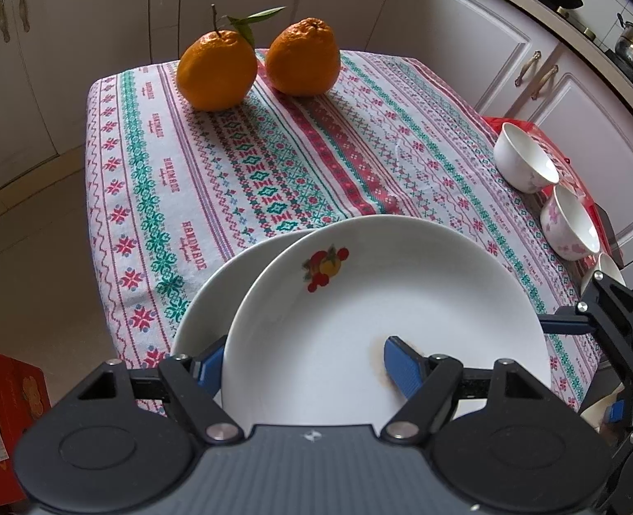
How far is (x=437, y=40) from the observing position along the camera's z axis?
0.795 m

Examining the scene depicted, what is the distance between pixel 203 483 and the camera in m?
0.042

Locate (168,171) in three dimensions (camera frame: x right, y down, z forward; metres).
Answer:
(-0.120, -0.071, 0.222)

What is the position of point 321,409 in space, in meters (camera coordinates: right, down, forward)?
(0.003, 0.074, 0.138)

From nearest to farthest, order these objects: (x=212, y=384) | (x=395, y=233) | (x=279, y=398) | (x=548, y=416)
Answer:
(x=548, y=416) → (x=212, y=384) → (x=279, y=398) → (x=395, y=233)

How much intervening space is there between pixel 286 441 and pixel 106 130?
308 mm

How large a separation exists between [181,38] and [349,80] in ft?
2.181

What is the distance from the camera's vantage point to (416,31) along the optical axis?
2.751 feet

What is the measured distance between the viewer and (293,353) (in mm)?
148

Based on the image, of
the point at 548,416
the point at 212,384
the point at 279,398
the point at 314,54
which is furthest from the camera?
the point at 314,54

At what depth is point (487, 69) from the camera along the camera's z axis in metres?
0.706

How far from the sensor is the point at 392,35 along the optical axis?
928 millimetres

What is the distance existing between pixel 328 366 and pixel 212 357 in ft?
0.201

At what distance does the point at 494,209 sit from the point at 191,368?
35.1cm

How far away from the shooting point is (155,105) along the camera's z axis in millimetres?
256

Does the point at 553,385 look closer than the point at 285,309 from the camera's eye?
No

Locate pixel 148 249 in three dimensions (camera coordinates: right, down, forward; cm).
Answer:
(-11.6, -0.6, 18.9)

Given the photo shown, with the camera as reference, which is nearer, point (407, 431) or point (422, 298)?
point (407, 431)

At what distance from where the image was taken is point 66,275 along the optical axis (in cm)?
66.9

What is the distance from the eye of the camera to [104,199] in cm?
19.6

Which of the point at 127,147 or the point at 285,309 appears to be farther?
the point at 127,147

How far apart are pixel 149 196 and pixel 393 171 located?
0.734 feet

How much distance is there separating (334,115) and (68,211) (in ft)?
3.047
